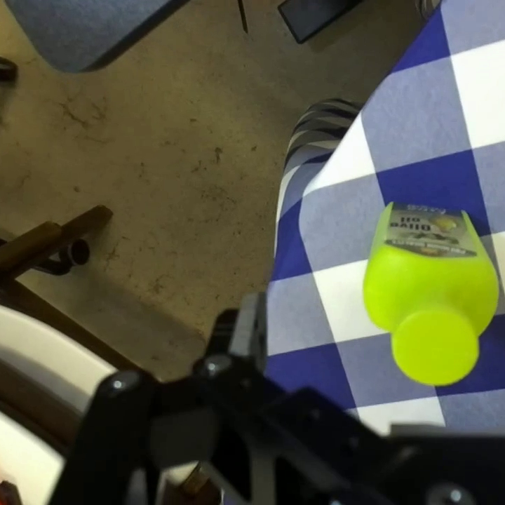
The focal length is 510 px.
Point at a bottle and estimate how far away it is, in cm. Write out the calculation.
Pixel: (431, 281)
Endpoints: (363, 277), (495, 310)
Apparent span = sqrt((495 - 363)**2 + (310 - 277)**2) = 136 px
Actual span ~ 3.9 cm
Distance from the camera = focal length * actual span / apparent span = 510 * 3.9 / 136 = 14.6 cm
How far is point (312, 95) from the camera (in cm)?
98.9
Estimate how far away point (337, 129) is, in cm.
42.9
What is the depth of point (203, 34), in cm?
99.2
